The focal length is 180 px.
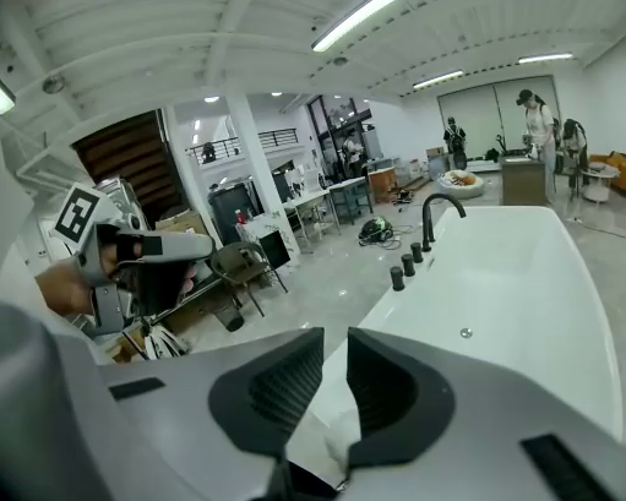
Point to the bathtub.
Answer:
(515, 279)

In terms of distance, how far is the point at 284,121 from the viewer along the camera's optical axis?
7.172 metres

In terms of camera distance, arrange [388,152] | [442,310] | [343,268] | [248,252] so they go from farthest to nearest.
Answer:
1. [388,152]
2. [248,252]
3. [343,268]
4. [442,310]

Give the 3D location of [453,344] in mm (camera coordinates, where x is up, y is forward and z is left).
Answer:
(-495, 725, -693)

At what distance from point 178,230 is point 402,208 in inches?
141.47

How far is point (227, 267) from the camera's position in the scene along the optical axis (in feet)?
6.221

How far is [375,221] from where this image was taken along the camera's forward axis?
2417 millimetres

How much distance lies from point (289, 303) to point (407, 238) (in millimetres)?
1615

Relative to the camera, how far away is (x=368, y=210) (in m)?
3.906

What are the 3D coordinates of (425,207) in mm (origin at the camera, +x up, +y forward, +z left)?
(182, 690, -483)

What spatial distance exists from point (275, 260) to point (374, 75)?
4266mm

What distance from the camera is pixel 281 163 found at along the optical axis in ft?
25.970

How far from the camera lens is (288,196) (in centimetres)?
298.7

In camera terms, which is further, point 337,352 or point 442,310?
point 442,310

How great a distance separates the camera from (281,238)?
89.15 inches

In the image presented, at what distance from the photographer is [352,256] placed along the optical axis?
225.6 centimetres

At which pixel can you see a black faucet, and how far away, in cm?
(428, 221), 73.7 cm

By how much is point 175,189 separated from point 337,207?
3.170 metres

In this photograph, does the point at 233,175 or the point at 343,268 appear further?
the point at 233,175
